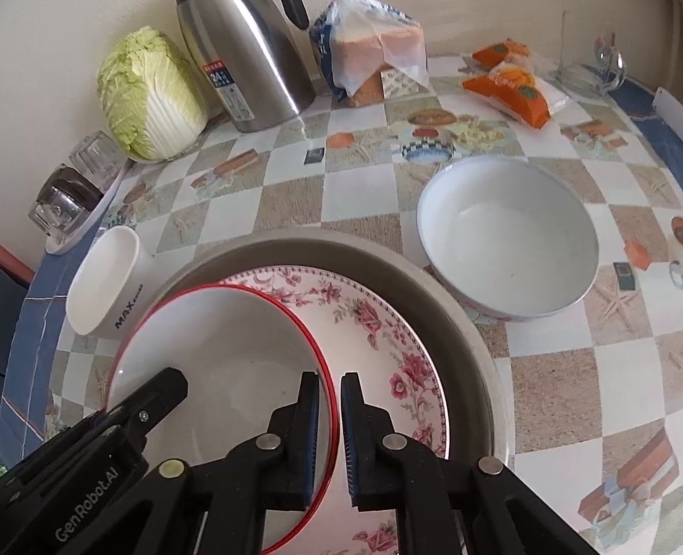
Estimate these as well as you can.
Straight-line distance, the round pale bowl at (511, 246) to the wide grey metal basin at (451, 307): 8.3 centimetres.
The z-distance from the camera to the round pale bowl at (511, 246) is 18.4 centimetres.
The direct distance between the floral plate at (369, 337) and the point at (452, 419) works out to 6.1 centimetres.
